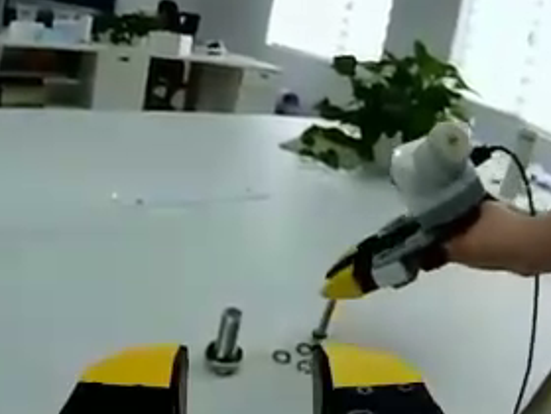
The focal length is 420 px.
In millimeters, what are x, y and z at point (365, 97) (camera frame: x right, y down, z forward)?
(250, -296, 1103)

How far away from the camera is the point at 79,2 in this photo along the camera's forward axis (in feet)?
14.99

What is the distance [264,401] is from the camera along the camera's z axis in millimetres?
355

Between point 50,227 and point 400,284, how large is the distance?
1.498 ft

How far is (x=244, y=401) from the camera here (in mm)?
350

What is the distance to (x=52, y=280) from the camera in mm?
427

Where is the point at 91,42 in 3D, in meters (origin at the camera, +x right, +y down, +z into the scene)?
(-1.482, -1.308, 2.937)

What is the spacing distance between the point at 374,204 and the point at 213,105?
313.7cm

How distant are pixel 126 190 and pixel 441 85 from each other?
835mm

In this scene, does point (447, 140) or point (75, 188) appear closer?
point (447, 140)

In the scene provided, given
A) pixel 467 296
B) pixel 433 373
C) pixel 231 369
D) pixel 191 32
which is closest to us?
pixel 231 369

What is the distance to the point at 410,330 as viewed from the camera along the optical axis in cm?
49.6

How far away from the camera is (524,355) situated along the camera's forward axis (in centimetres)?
47.1

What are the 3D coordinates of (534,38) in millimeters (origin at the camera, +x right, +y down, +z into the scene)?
(1626, -975, 2055)

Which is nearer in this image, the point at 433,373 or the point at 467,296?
the point at 433,373

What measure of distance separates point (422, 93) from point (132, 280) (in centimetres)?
88.4

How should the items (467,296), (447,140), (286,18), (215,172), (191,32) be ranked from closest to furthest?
1. (447,140)
2. (467,296)
3. (215,172)
4. (191,32)
5. (286,18)

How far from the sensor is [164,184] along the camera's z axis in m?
0.75

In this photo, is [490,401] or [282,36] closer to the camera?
[490,401]

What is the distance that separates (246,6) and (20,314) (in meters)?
5.17

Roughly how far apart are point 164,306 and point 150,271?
70 mm

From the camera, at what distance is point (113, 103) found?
9.761 feet

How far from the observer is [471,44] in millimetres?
2419
